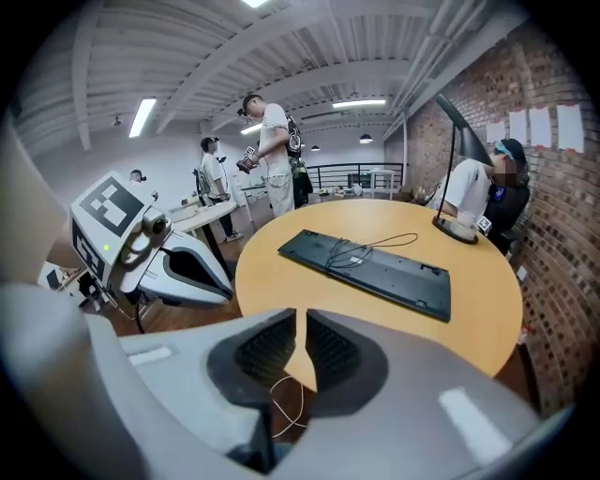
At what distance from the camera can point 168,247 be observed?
0.132 meters

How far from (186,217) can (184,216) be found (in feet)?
0.070

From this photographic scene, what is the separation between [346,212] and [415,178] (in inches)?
160.21

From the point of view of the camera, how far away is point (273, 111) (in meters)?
1.064

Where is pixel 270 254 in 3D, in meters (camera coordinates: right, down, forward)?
(-0.095, 0.050, 0.440)

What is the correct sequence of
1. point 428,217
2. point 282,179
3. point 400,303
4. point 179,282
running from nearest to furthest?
1. point 179,282
2. point 400,303
3. point 428,217
4. point 282,179

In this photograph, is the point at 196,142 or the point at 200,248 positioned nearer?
the point at 200,248

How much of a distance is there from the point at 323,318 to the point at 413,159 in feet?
16.129

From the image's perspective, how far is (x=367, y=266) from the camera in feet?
1.004

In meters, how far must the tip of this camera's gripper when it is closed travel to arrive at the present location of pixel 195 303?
0.108

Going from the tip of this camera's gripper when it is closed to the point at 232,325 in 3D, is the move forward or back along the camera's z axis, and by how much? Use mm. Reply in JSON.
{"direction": "back", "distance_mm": 46}

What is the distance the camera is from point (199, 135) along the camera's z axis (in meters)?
3.114

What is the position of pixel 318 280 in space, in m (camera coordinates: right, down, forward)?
(0.040, 0.097, 0.317)

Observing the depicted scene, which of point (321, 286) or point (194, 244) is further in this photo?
point (321, 286)

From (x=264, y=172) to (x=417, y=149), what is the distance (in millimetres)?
4048

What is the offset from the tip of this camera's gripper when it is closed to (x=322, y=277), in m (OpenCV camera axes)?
(0.057, 0.037, 0.219)

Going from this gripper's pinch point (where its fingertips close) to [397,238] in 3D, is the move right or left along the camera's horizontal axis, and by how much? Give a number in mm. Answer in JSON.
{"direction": "right", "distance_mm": 339}

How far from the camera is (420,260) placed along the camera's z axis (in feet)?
1.040

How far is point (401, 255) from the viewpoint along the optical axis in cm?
34.9

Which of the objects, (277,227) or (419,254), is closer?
(419,254)

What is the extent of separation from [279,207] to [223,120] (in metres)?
3.772

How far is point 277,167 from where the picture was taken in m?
1.288

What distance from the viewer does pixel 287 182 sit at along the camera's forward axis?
138.1 cm

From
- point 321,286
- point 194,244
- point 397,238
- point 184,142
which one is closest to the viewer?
point 194,244

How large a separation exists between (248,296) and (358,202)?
84.4 centimetres

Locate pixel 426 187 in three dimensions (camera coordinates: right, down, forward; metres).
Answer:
(2.907, -1.179, 2.546)

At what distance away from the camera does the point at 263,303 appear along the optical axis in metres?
0.274
